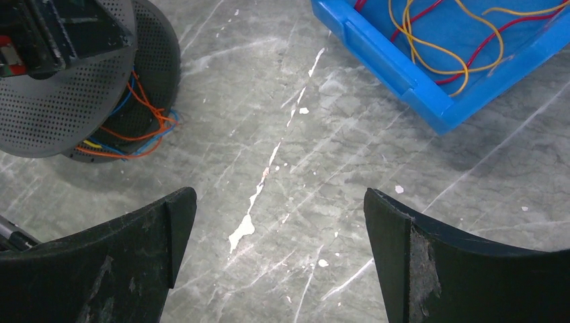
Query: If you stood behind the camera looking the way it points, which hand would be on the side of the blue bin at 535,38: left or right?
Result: right
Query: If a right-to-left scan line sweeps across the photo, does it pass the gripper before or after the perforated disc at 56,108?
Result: before
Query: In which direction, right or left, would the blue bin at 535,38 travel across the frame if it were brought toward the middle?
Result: left
